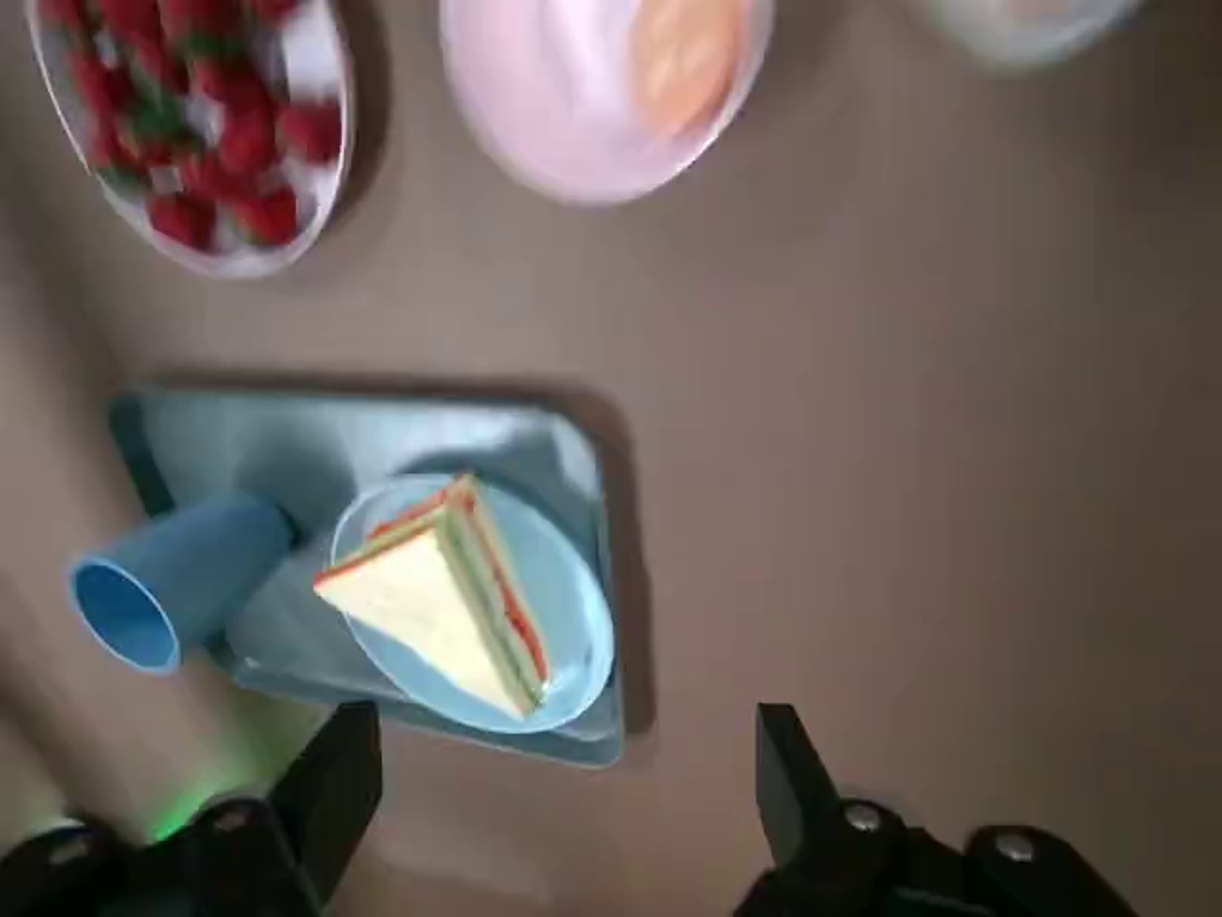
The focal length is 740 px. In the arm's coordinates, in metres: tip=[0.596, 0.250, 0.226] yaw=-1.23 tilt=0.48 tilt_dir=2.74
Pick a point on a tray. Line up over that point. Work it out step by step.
Tray: at (308, 449)
Spot straight below the gripper: (755, 376)
Error right in the image ≈ -0.267 m
Error up in the image ≈ -0.076 m
Image right, in the arm's axes = (cos(yaw), sin(yaw)) = (cos(-1.23), sin(-1.23)) = (0.334, -0.942)
Image up, in the arm's axes = (-sin(yaw), cos(yaw)) = (0.942, 0.334)
Move = error right × image right + error up × image up = -0.267 × (0.334, -0.942) + (-0.076) × (0.942, 0.334) = (-0.161, 0.226) m
Target = tip + move = (0.596, 0.250) + (-0.161, 0.226) = (0.435, 0.476) m
Length of the move = √((-0.161)² + 0.226²) = 0.277 m
Lined up before moving (within 0.02 m)? 0.277 ≥ 0.02, so no
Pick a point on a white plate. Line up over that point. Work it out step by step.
White plate: at (312, 42)
Spot straight below the gripper: (755, 376)
Error right in the image ≈ -0.211 m
Error up in the image ≈ 0.141 m
Image right, in the arm's axes = (cos(yaw), sin(yaw)) = (cos(-1.23), sin(-1.23)) = (0.334, -0.942)
Image up, in the arm's axes = (-sin(yaw), cos(yaw)) = (0.942, 0.334)
Move = error right × image right + error up × image up = -0.211 × (0.334, -0.942) + 0.141 × (0.942, 0.334) = (0.062, 0.246) m
Target = tip + move = (0.596, 0.250) + (0.062, 0.246) = (0.658, 0.496) m
Length of the move = √(0.062² + 0.246²) = 0.254 m
Lined up before moving (within 0.02 m)? 0.254 ≥ 0.02, so no
